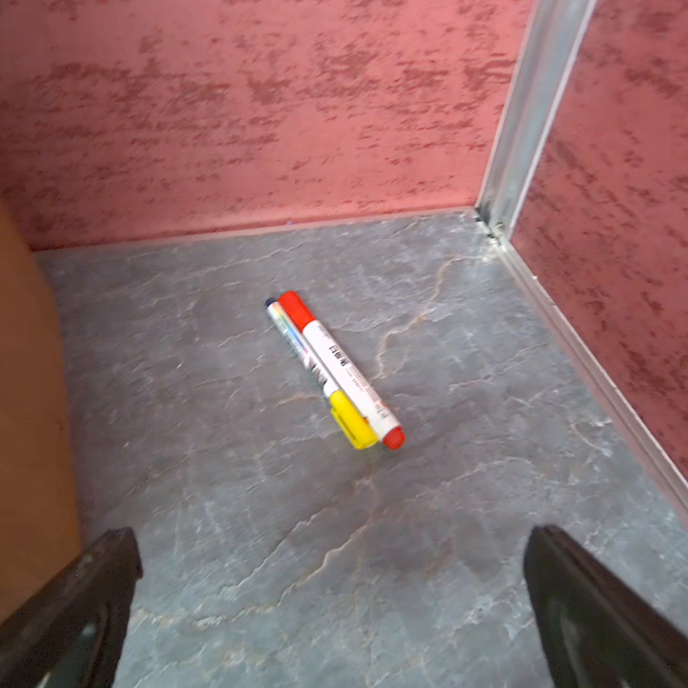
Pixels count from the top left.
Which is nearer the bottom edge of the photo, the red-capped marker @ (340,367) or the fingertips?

the fingertips

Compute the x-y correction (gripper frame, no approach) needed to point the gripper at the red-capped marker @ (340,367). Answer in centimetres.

0.8 to the right, 7.0 down

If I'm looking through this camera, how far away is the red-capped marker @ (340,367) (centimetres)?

29.0

